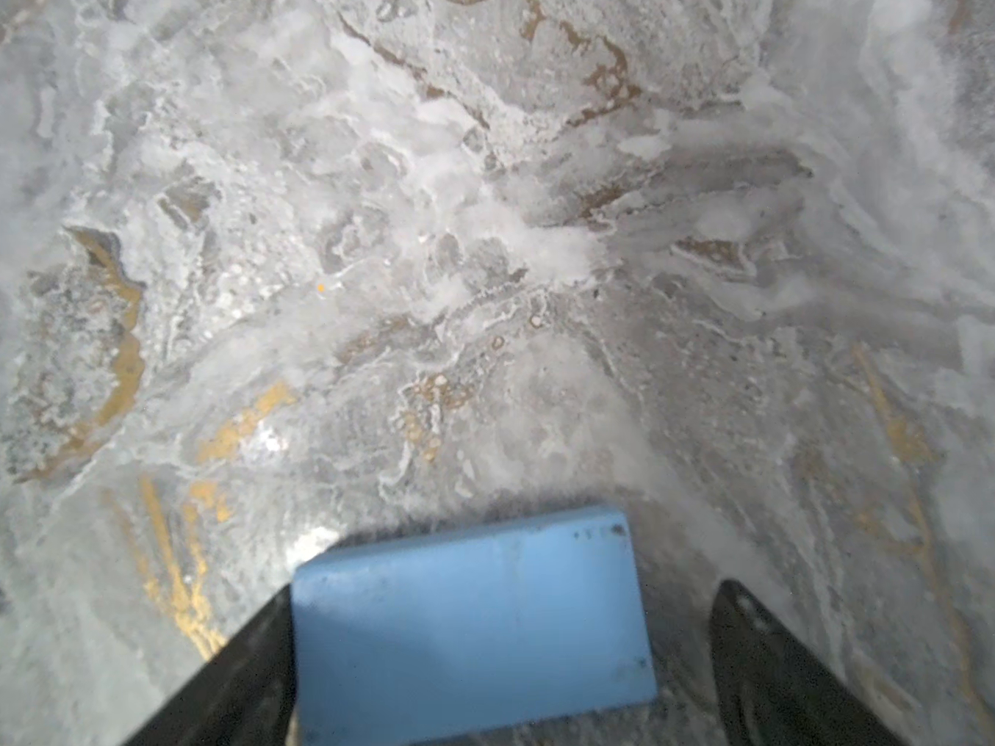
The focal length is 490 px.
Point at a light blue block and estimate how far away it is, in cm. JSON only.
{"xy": [469, 631], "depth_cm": 8.4}
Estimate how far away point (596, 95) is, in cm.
11.7
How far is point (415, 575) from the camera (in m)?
0.085
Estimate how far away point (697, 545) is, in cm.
9.8
